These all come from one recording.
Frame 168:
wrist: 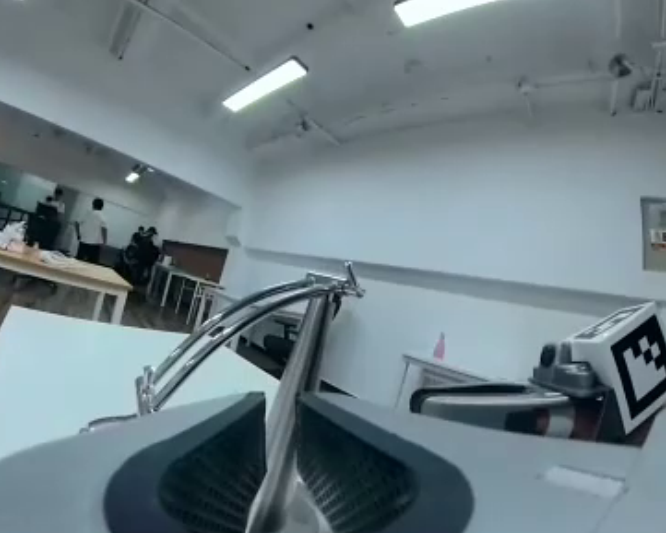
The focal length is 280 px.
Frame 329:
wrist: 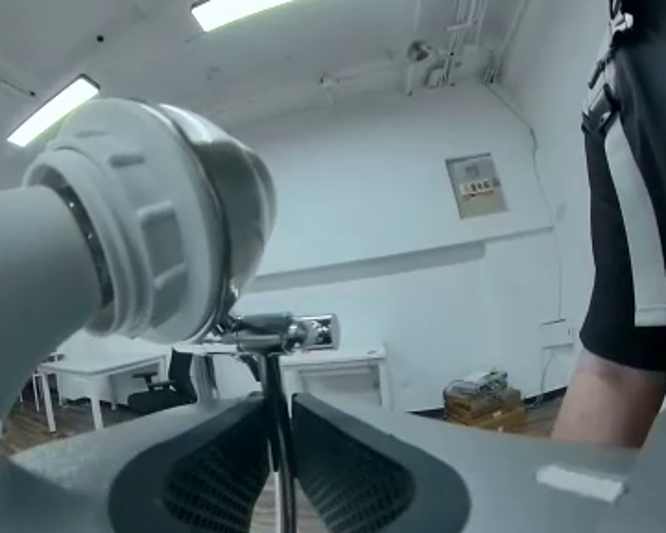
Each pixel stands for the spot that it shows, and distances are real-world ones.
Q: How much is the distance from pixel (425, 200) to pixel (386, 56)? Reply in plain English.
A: It's about 1.38 meters.
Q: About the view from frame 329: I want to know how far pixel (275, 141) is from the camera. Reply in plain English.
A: Maybe 2.54 meters.
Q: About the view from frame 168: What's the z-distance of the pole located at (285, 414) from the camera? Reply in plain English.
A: Its depth is about 0.19 meters.
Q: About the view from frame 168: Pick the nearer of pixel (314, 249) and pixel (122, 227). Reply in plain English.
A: It's pixel (314, 249).
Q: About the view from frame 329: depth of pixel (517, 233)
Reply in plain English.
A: Estimated at 2.26 meters.
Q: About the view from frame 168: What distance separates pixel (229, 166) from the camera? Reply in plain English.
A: Maybe 4.00 meters.
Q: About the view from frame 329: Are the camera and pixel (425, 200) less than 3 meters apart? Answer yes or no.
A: yes
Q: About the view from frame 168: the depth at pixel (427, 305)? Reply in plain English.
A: Maybe 2.55 meters.
